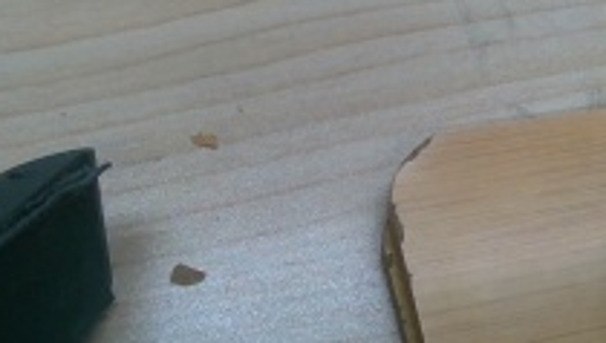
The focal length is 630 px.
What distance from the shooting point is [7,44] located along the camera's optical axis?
0.12 m

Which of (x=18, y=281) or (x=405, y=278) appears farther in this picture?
(x=405, y=278)

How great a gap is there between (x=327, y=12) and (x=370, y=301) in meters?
0.06

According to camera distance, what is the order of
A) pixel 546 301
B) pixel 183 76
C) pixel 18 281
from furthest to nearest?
pixel 183 76 → pixel 546 301 → pixel 18 281

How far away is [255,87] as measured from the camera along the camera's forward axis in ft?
0.39

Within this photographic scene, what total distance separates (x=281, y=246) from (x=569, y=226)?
1.84 inches

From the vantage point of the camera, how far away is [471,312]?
9.2 cm

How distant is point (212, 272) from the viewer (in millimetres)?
103

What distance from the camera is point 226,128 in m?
0.11

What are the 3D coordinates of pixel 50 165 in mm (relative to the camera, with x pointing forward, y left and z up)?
(79, 31, 1)

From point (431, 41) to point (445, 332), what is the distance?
0.193 feet

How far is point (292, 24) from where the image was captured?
12.3cm

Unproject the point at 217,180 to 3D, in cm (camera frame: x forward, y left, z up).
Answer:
(11.0, 1.4, -0.1)

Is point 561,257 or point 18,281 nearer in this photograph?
point 18,281

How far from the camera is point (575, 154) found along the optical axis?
10.4 centimetres

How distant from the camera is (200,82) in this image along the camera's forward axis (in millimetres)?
118

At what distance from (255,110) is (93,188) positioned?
0.04 m

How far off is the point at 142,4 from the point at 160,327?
0.207 ft

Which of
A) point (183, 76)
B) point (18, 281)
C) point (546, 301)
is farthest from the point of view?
point (183, 76)

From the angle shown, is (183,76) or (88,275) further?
(183,76)

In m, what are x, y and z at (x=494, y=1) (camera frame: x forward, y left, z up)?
(0.127, -0.040, 0.036)

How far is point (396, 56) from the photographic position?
0.397 feet
